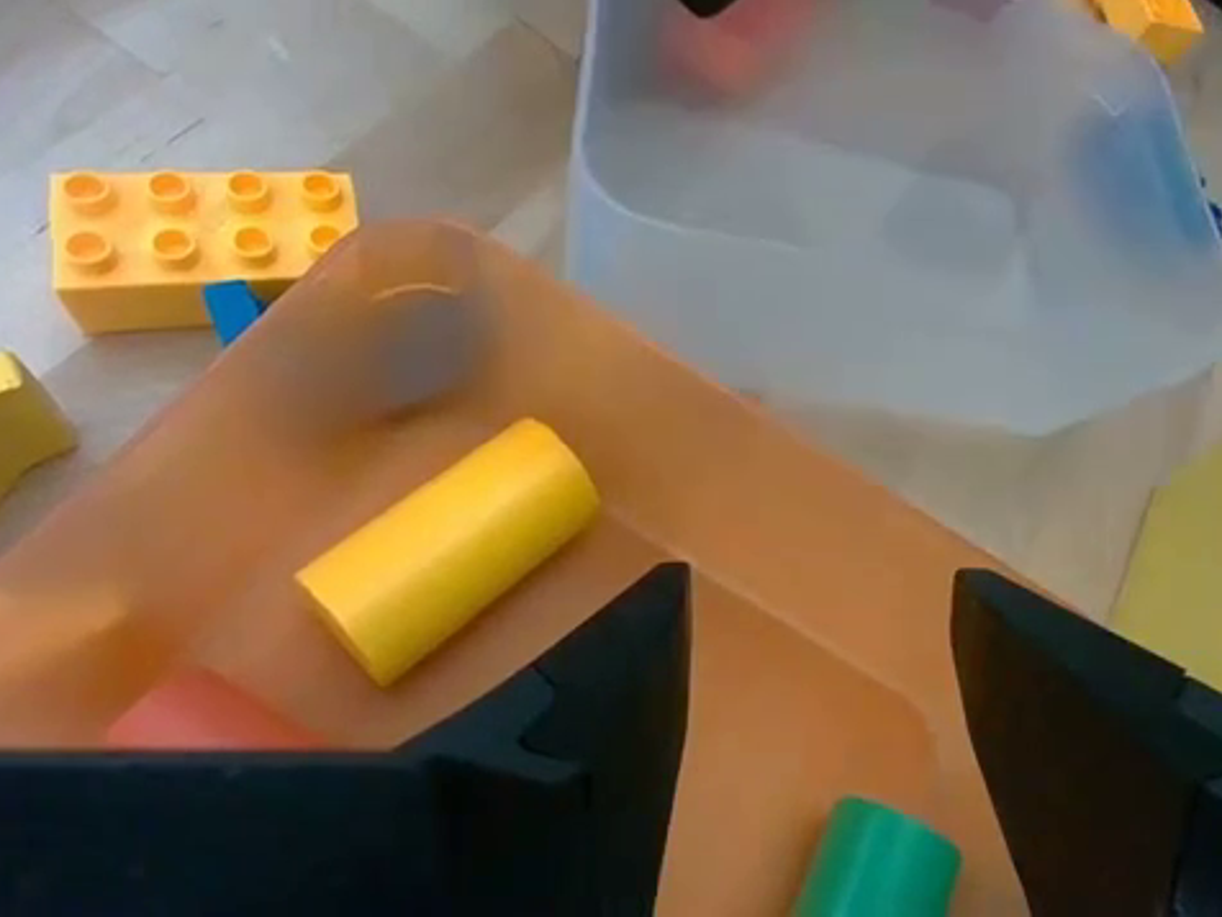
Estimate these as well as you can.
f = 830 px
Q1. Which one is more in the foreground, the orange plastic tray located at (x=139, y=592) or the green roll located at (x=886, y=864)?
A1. The orange plastic tray

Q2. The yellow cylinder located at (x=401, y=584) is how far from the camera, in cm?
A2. 16.7 centimetres

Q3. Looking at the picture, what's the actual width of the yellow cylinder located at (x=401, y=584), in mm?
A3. 29 millimetres

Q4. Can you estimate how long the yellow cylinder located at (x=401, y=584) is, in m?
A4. 0.061 metres

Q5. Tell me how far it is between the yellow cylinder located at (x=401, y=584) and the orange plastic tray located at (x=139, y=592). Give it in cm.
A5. 4.5 centimetres

